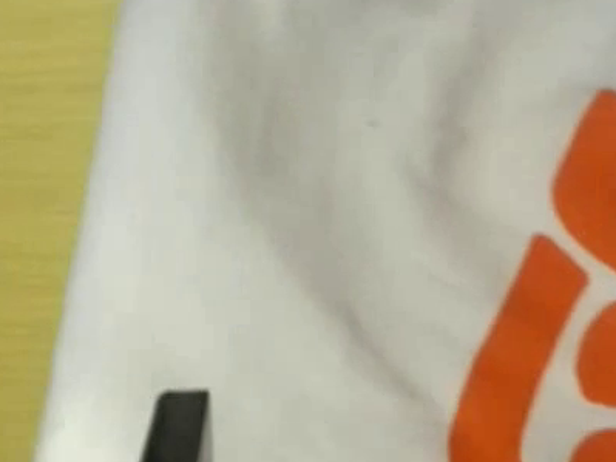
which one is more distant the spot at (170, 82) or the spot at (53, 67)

It's the spot at (53, 67).

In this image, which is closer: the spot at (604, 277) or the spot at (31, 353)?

The spot at (604, 277) is closer to the camera.

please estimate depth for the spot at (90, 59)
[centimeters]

The depth is 38.8 centimetres.

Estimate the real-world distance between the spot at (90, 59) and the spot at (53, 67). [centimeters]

It comes to 1.5 centimetres.

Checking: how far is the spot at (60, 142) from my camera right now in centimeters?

Its depth is about 40.2 centimetres.

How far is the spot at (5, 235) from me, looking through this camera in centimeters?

Depth: 42.0 centimetres.

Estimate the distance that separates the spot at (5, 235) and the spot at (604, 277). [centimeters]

I get 28.6 centimetres.

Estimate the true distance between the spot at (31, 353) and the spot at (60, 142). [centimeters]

It's about 8.4 centimetres.

